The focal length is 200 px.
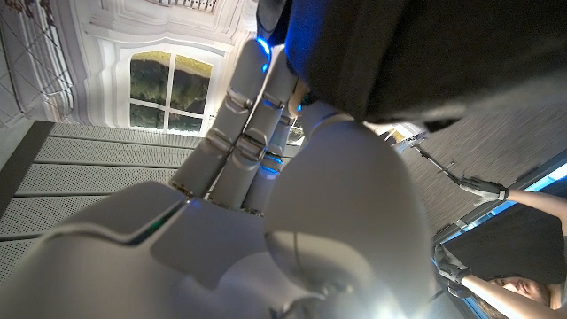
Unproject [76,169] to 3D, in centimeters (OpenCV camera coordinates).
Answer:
(-109.4, 2.8, 106.0)

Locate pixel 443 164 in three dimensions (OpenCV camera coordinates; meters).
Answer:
(1.430, 0.002, 1.715)

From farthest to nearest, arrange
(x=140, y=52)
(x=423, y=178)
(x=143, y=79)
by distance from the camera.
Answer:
(x=423, y=178), (x=143, y=79), (x=140, y=52)

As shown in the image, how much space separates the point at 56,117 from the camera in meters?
0.445

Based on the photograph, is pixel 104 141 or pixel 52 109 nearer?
pixel 52 109

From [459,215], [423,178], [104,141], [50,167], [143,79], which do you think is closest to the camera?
[143,79]

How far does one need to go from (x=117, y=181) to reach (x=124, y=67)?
3.060 ft

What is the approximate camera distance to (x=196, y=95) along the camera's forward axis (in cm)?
50.8

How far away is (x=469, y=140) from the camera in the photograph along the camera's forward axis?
1576mm

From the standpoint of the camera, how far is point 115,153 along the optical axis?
121.0 centimetres

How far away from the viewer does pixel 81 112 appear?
452mm

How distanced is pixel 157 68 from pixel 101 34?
5.05 inches

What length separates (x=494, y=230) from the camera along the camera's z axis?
144.7cm

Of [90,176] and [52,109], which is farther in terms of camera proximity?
[90,176]

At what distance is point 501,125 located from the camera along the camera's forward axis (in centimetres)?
143.5

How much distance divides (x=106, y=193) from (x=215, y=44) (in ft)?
3.434

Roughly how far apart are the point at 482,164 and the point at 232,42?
1995 mm

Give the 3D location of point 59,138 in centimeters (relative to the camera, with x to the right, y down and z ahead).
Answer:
(-127.2, -13.6, 113.8)

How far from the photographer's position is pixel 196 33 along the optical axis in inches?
16.19

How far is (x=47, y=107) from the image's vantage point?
1.337 ft

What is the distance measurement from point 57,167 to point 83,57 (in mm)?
1081

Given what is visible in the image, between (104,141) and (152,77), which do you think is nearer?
(152,77)

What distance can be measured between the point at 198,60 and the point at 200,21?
10.3 centimetres
